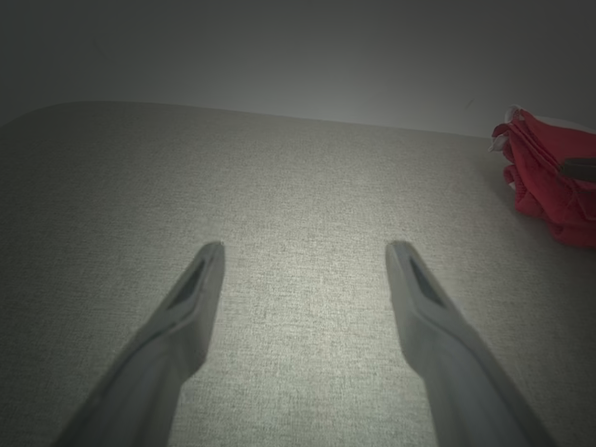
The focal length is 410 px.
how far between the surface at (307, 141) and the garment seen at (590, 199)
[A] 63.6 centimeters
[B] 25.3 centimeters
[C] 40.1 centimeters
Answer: B
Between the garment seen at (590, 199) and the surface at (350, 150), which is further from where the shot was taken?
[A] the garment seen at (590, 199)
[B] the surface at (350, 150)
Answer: B
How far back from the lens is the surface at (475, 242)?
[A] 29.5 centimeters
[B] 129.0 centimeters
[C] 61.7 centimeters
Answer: A
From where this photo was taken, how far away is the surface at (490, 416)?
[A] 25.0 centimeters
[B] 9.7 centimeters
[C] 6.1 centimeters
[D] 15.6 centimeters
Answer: C
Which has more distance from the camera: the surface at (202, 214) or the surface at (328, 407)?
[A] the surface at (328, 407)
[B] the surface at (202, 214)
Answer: B
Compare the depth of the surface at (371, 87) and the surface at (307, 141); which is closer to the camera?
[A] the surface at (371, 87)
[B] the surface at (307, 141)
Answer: B
